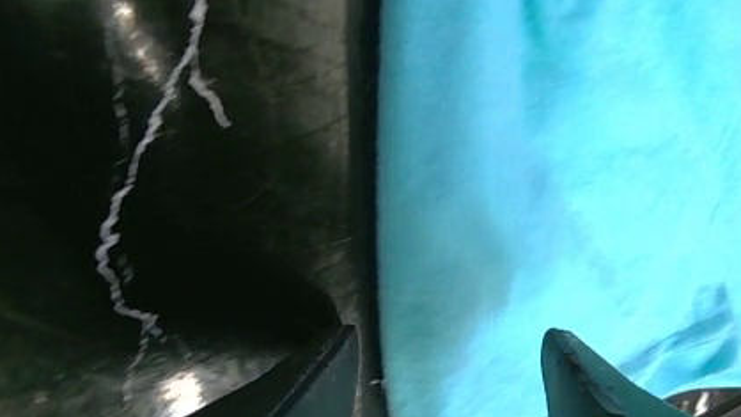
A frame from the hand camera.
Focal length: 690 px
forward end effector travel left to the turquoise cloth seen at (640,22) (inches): 2.0
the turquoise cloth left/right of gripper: right
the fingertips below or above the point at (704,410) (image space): above
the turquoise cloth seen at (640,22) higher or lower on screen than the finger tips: higher
